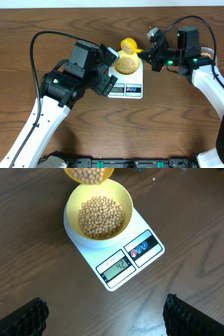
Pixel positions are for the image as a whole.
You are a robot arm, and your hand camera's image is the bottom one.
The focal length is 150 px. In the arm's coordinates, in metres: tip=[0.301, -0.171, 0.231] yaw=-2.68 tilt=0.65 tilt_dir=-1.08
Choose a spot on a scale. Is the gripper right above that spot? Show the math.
Scale: pixel (94, 256)
Where the gripper would land: (106, 289)
Error right in the picture ≈ -0.027 m
Error up in the picture ≈ 0.067 m
Picture right, in the arm's axes = (cos(yaw), sin(yaw)) = (cos(-2.68), sin(-2.68)) = (-0.895, -0.445)
Picture up, in the arm's axes = (-sin(yaw), cos(yaw)) = (0.445, -0.895)
Move = error right * picture right + error up * picture up = -0.027 * (-0.895, -0.445) + 0.067 * (0.445, -0.895) = (0.054, -0.048) m
Target = tip + move = (0.301, -0.171) + (0.054, -0.048) = (0.355, -0.219) m
Distance to move = sqrt(0.054^2 + (-0.048)^2) = 0.072 m
Lined up (within 0.02 m)? 0.072 >= 0.02, so no
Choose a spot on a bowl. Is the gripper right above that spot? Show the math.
Bowl: pixel (129, 204)
Where the gripper would land: (106, 289)
Error right in the picture ≈ 0.040 m
Error up in the picture ≈ 0.154 m
Picture right, in the arm's axes = (cos(yaw), sin(yaw)) = (cos(-2.68), sin(-2.68)) = (-0.895, -0.445)
Picture up, in the arm's axes = (-sin(yaw), cos(yaw)) = (0.445, -0.895)
Move = error right * picture right + error up * picture up = 0.040 * (-0.895, -0.445) + 0.154 * (0.445, -0.895) = (0.033, -0.156) m
Target = tip + move = (0.301, -0.171) + (0.033, -0.156) = (0.334, -0.327) m
Distance to move = sqrt(0.033^2 + (-0.156)^2) = 0.159 m
Lined up (within 0.02 m)? 0.159 >= 0.02, so no
